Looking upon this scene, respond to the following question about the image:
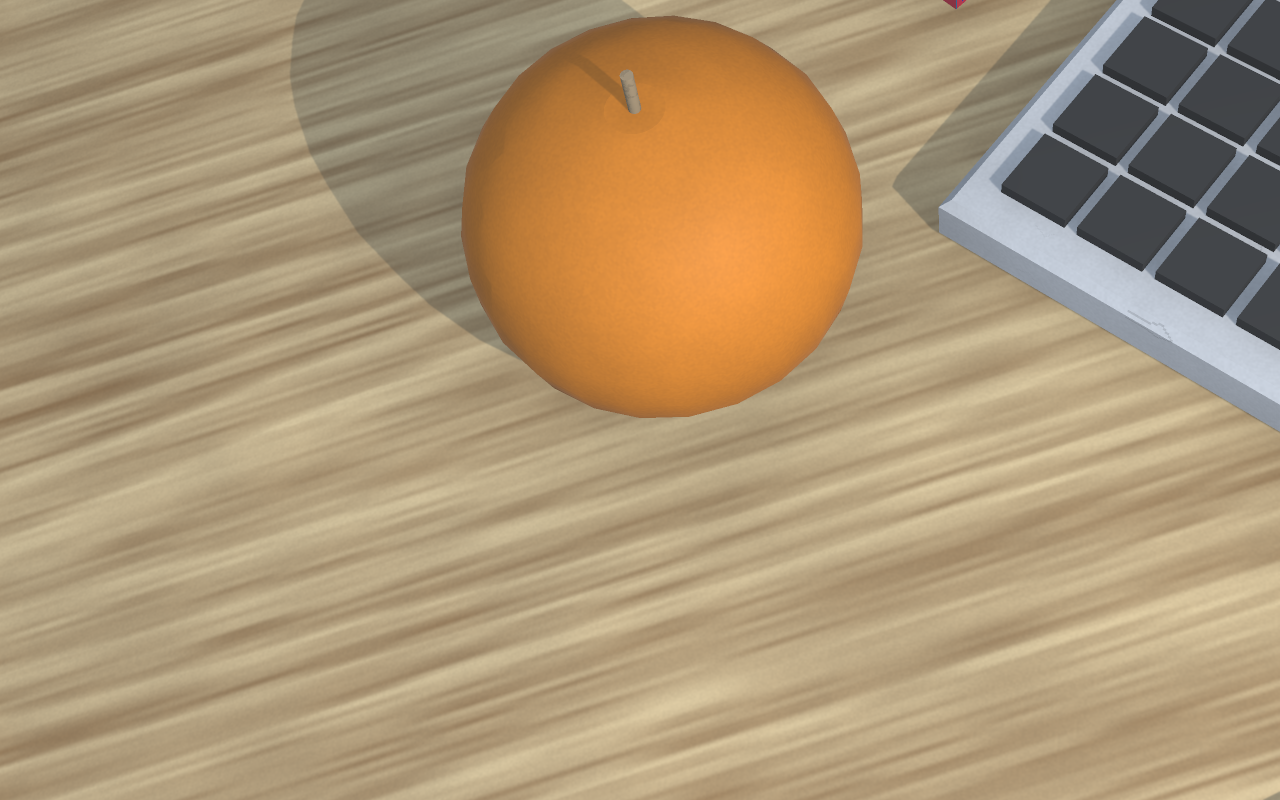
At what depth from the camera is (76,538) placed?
42.6 cm

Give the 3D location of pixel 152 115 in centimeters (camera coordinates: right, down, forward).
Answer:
(-12.0, -7.0, 47.9)

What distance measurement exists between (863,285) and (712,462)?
5.3 cm

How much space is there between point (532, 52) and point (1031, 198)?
13.1cm

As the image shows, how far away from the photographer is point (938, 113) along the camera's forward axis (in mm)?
445

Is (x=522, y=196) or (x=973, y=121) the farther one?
(x=973, y=121)

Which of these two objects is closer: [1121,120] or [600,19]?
[1121,120]

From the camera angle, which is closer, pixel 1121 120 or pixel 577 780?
pixel 577 780

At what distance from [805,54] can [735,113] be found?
0.101m

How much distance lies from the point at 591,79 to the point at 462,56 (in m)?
0.111

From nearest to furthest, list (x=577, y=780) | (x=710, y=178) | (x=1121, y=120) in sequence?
1. (x=710, y=178)
2. (x=577, y=780)
3. (x=1121, y=120)

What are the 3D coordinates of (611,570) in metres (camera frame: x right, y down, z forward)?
(-0.006, 0.035, 0.403)

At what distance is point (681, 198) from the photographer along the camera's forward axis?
35.8 cm

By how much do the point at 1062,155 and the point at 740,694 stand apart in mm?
134

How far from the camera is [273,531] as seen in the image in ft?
1.376

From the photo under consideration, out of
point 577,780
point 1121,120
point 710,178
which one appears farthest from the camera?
point 1121,120

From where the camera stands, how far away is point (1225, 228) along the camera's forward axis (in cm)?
40.4

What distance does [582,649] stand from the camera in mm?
396

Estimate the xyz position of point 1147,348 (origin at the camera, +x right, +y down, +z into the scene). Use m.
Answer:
(0.106, -0.011, 0.405)

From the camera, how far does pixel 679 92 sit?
36.6cm

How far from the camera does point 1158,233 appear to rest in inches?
15.85

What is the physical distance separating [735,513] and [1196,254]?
109 millimetres

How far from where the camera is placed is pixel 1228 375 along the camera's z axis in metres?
0.391
